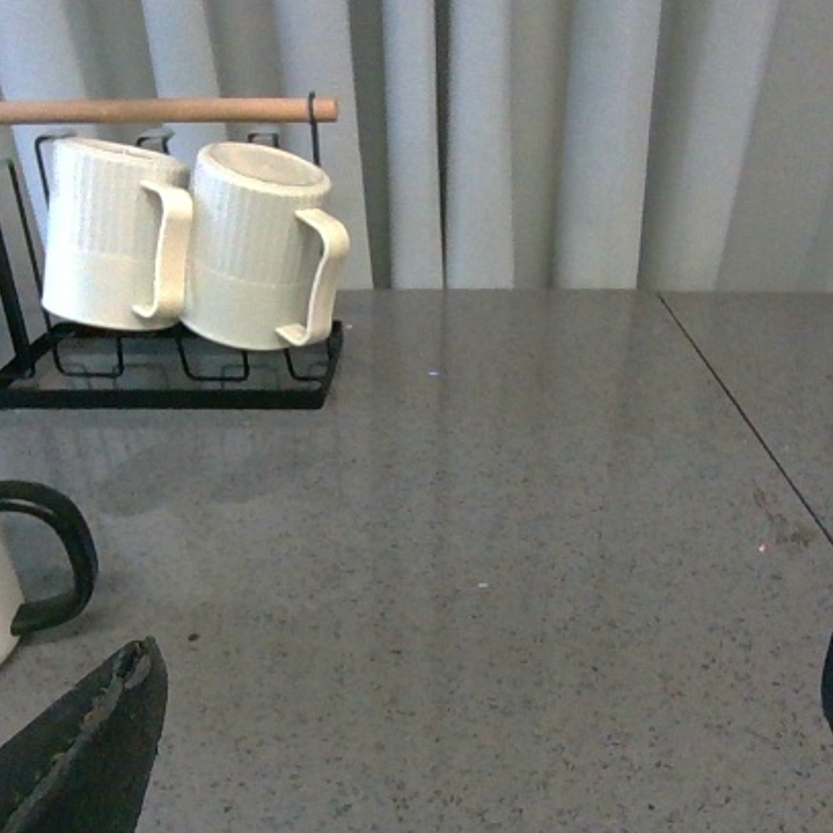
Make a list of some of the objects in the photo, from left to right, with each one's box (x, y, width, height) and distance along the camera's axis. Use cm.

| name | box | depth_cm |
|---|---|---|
| white mug | [41, 137, 151, 195] | 44.2 |
| white mug | [151, 143, 199, 207] | 43.8 |

